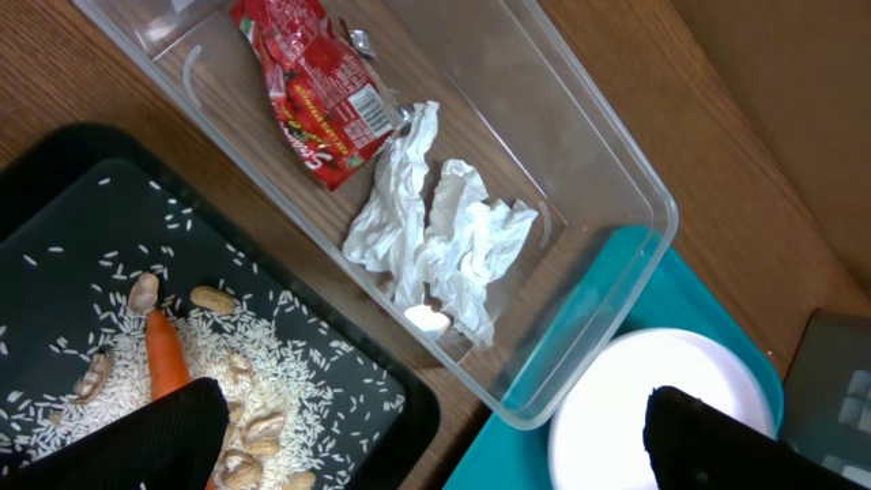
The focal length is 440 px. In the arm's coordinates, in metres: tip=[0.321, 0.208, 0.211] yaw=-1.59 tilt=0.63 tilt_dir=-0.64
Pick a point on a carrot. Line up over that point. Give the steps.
Carrot: at (170, 376)
Where the gripper would land: (306, 309)
Offset right in the image ≈ -0.075 m
Offset up in the image ≈ -0.033 m
Image right, in the arm's axes = (cos(yaw), sin(yaw)) = (cos(-1.59), sin(-1.59)) = (-0.019, -1.000)
Image up, in the arm's axes = (-sin(yaw), cos(yaw)) = (1.000, -0.019)
Move = offset right × image right + offset up × image up = -0.075 × (-0.019, -1.000) + (-0.033) × (1.000, -0.019) = (-0.032, 0.076) m
Goal = tip + move = (0.321, 0.208) + (-0.032, 0.076) = (0.289, 0.284) m
Length of the move = √((-0.032)² + 0.076²) = 0.082 m
Lined up before moving (within 0.02 m)? 0.082 ≥ 0.02, so no
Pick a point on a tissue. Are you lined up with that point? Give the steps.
Tissue: at (385, 237)
Where the gripper would land: (306, 309)
Offset right in the image ≈ 0.047 m
Offset up in the image ≈ 0.048 m
Image right, in the arm's axes = (cos(yaw), sin(yaw)) = (cos(-1.59), sin(-1.59)) = (-0.019, -1.000)
Image up, in the arm's axes = (-sin(yaw), cos(yaw)) = (1.000, -0.019)
Move = offset right × image right + offset up × image up = 0.047 × (-0.019, -1.000) + 0.048 × (1.000, -0.019) = (0.047, -0.048) m
Goal = tip + move = (0.321, 0.208) + (0.047, -0.048) = (0.368, 0.160) m
Length of the move = √(0.047² + (-0.048)²) = 0.067 m
Lined up (within 0.02 m)? 0.067 ≥ 0.02, so no
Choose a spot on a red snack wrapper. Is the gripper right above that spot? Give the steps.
Red snack wrapper: at (328, 104)
Where the gripper would land: (306, 309)
Offset right in the image ≈ 0.007 m
Offset up in the image ≈ 0.132 m
Image right, in the arm's axes = (cos(yaw), sin(yaw)) = (cos(-1.59), sin(-1.59)) = (-0.019, -1.000)
Image up, in the arm's axes = (-sin(yaw), cos(yaw)) = (1.000, -0.019)
Move = offset right × image right + offset up × image up = 0.007 × (-0.019, -1.000) + 0.132 × (1.000, -0.019) = (0.132, -0.010) m
Goal = tip + move = (0.321, 0.208) + (0.132, -0.010) = (0.453, 0.198) m
Length of the move = √(0.132² + (-0.010)²) = 0.132 m
Lined up (within 0.02 m)? 0.132 ≥ 0.02, so no
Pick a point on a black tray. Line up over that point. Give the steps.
Black tray: at (52, 196)
Where the gripper would land: (306, 309)
Offset right in the image ≈ -0.139 m
Offset up in the image ≈ 0.065 m
Image right, in the arm's axes = (cos(yaw), sin(yaw)) = (cos(-1.59), sin(-1.59)) = (-0.019, -1.000)
Image up, in the arm's axes = (-sin(yaw), cos(yaw)) = (1.000, -0.019)
Move = offset right × image right + offset up × image up = -0.139 × (-0.019, -1.000) + 0.065 × (1.000, -0.019) = (0.068, 0.138) m
Goal = tip + move = (0.321, 0.208) + (0.068, 0.138) = (0.389, 0.346) m
Length of the move = √(0.068² + 0.138²) = 0.154 m
Lined up before moving (within 0.02 m)? 0.154 ≥ 0.02, so no
